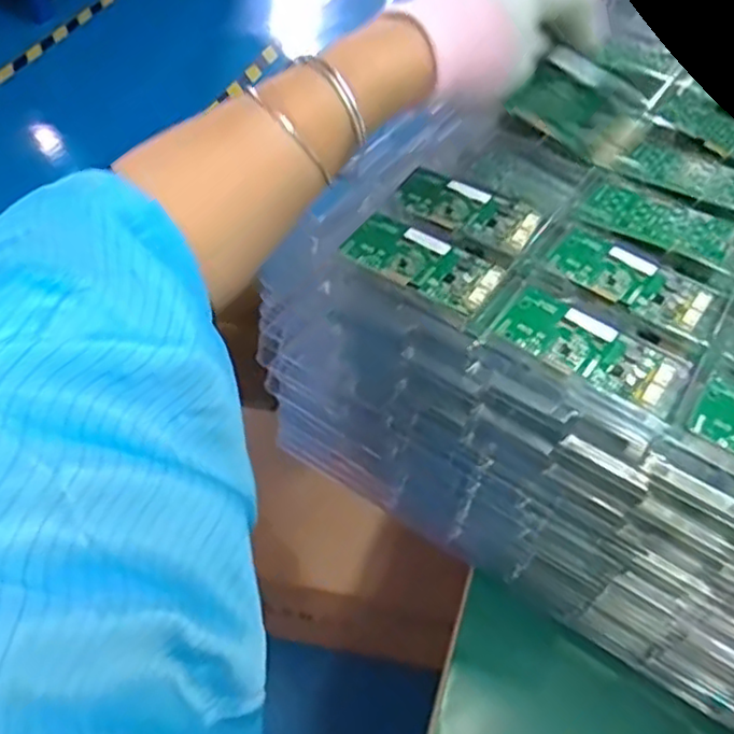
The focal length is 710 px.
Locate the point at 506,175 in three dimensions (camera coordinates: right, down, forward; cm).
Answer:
(9.8, -13.5, 49.9)

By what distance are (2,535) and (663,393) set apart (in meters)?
0.320

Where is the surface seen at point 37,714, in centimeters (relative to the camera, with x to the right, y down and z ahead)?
(-7.3, 7.7, 15.7)

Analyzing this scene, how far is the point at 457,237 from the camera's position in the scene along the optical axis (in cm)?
44.7

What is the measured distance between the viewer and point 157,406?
0.255 metres

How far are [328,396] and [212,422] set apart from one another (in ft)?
0.706

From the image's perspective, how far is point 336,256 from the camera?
0.427m

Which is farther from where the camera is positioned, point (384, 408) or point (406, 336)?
point (384, 408)

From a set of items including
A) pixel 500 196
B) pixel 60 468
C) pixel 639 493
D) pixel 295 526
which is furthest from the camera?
pixel 295 526

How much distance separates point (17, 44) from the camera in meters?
2.284

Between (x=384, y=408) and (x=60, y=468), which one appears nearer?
(x=60, y=468)

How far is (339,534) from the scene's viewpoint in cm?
104.7

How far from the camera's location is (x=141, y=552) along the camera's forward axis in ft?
0.719

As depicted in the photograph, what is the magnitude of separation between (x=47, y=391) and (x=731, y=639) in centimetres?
39.0

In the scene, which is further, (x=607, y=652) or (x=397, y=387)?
(x=607, y=652)

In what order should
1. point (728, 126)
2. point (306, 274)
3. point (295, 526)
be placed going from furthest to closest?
point (295, 526) > point (728, 126) > point (306, 274)

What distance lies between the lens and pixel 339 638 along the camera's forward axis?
3.636 ft

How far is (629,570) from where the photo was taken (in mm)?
418

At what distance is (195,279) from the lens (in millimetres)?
302

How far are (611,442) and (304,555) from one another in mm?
772

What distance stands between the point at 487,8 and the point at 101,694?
34.7 cm

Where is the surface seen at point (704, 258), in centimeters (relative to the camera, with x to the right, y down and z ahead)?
(21.1, -6.8, 44.2)

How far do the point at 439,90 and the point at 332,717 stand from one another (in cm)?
100.8
